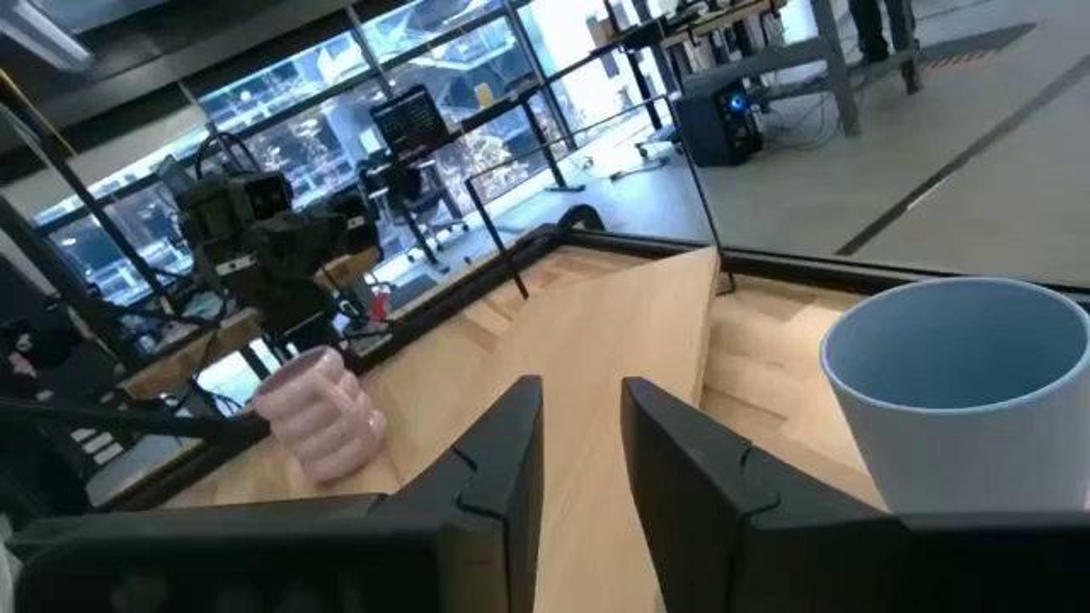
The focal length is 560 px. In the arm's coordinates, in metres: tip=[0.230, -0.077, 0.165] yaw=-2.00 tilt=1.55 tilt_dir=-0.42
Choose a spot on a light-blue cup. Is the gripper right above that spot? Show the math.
Light-blue cup: at (956, 356)
Where the gripper would land: below the picture
Gap right in the picture ≈ 0.124 m
Gap up in the picture ≈ 0.105 m
Picture right, in the arm's axes = (cos(yaw), sin(yaw)) = (cos(-2.00), sin(-2.00)) = (-0.416, -0.909)
Picture up, in the arm's axes = (-sin(yaw), cos(yaw)) = (0.909, -0.416)
Move = gap right × picture right + gap up × picture up = 0.124 × (-0.416, -0.909) + 0.105 × (0.909, -0.416) = (0.044, -0.156) m
New position = tip + move = (0.230, -0.077) + (0.044, -0.156) = (0.274, -0.233) m
Distance to move = √(0.044² + (-0.156)²) = 0.162 m
Lined up (within 0.02 m)? 0.162 ≥ 0.02, so no
